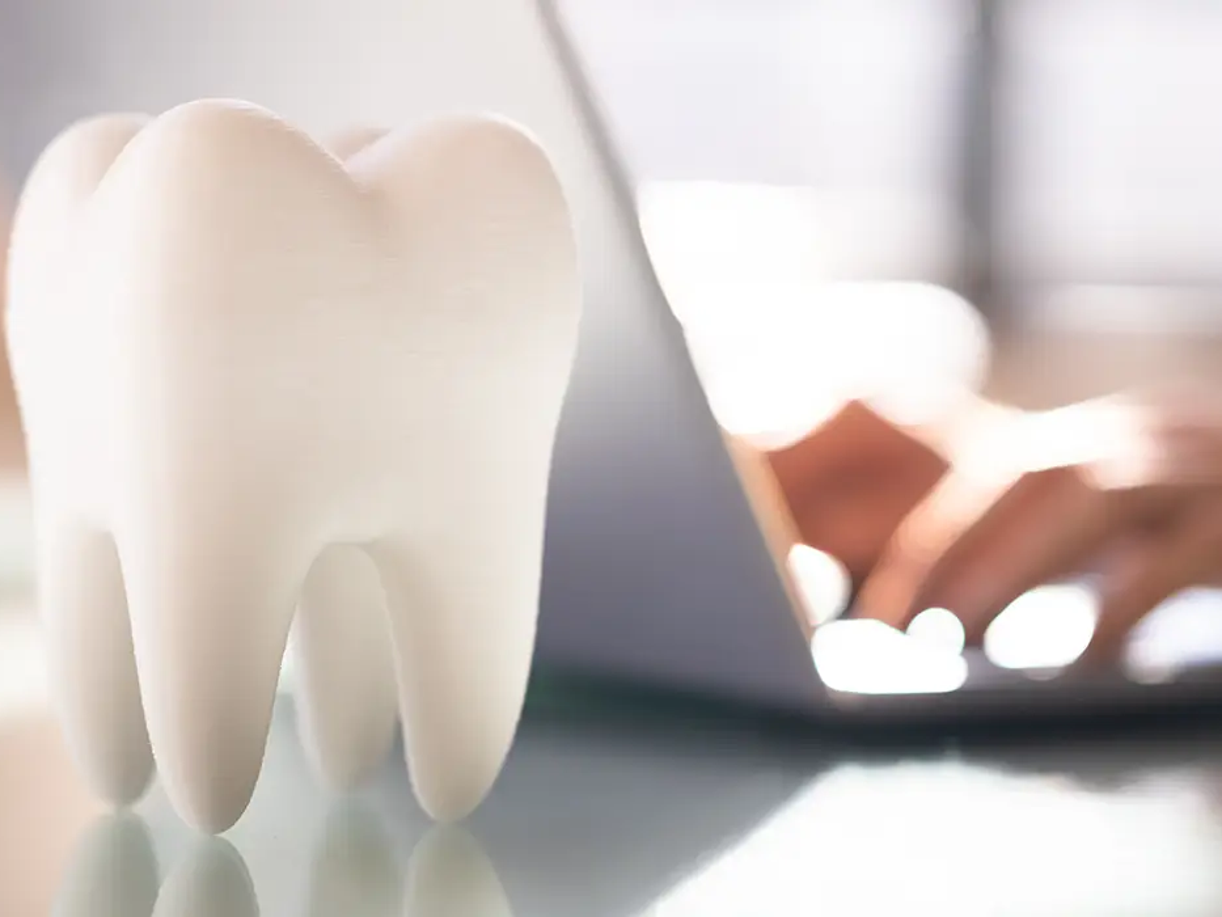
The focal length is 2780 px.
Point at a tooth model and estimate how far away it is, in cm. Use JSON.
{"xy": [292, 443], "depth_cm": 40.5}
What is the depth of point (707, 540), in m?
0.473
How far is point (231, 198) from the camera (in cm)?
39.7
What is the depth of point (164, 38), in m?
0.481
